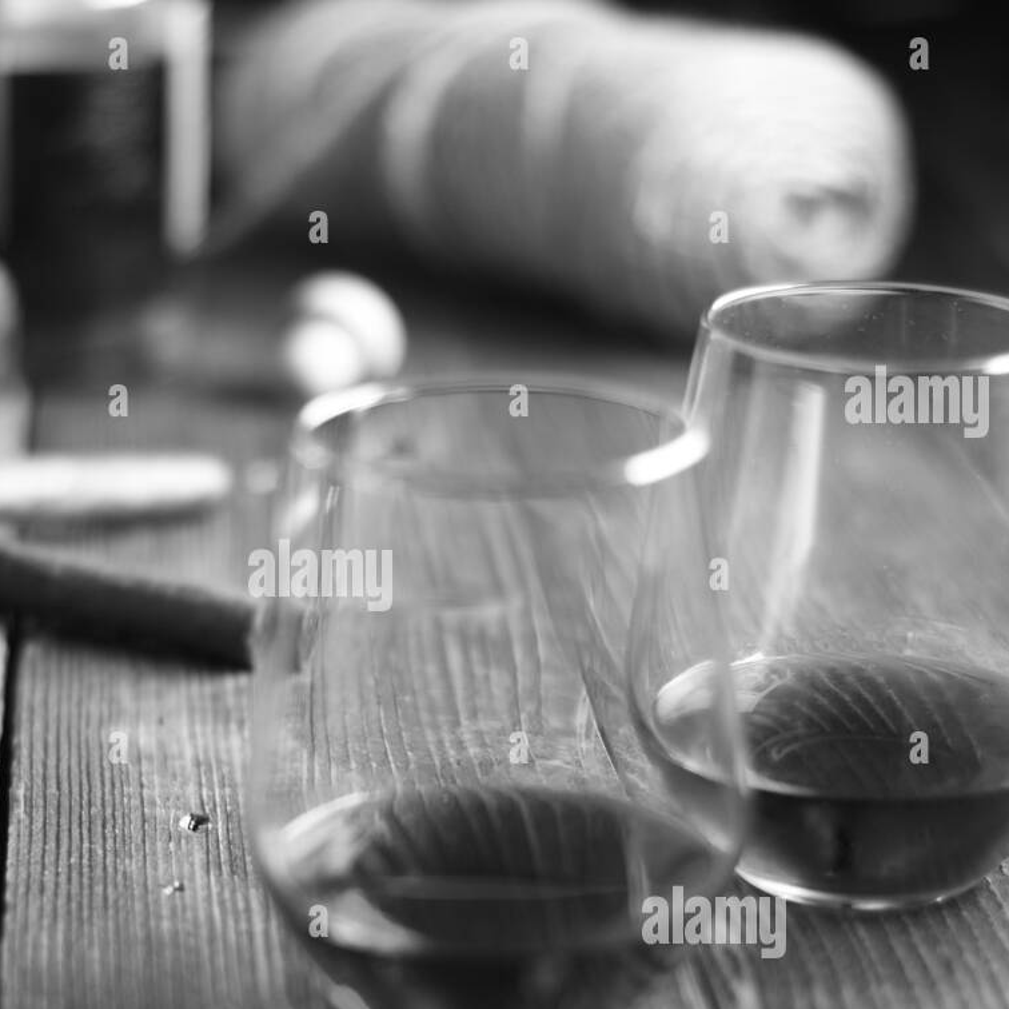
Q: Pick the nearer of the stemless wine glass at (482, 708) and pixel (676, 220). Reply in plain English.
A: The stemless wine glass at (482, 708) sits closer.
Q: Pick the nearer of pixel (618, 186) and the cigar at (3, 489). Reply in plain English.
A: The cigar at (3, 489) sits closer.
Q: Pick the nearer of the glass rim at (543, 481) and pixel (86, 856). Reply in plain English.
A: The glass rim at (543, 481) sits closer.
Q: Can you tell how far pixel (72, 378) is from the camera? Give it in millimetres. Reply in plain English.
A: About 921 millimeters from the camera.
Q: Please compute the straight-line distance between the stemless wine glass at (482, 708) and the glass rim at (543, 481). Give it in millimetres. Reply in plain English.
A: They're about 74 millimeters apart.
